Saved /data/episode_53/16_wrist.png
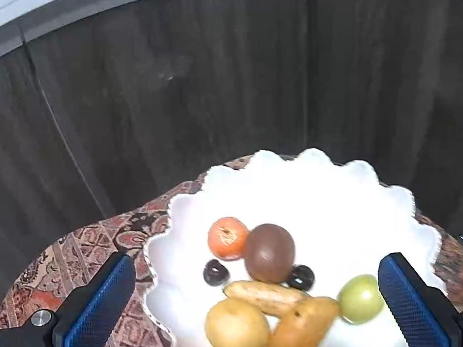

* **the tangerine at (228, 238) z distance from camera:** 31.0 centimetres
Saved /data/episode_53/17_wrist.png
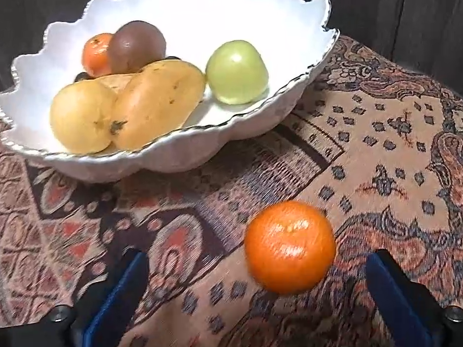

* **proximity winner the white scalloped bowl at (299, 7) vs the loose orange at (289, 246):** the loose orange
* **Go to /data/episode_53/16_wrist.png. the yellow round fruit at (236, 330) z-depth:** 21.8 centimetres
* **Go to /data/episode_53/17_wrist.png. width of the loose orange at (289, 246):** 4.3 centimetres
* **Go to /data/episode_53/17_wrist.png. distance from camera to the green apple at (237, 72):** 20.1 centimetres
